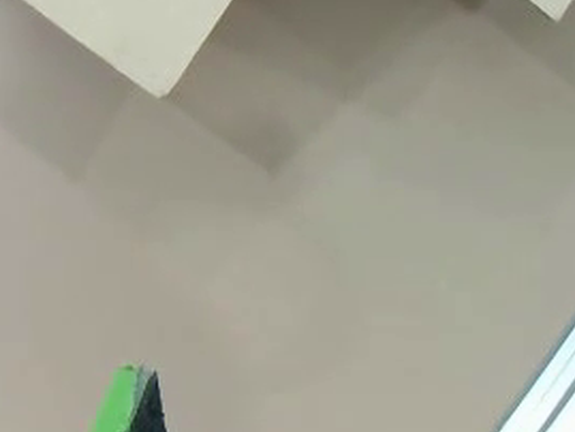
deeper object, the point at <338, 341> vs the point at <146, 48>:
point at <338, 341>
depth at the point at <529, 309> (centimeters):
39.5
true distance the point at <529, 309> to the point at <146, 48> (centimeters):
23.5
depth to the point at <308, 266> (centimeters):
39.9
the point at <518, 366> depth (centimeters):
39.4
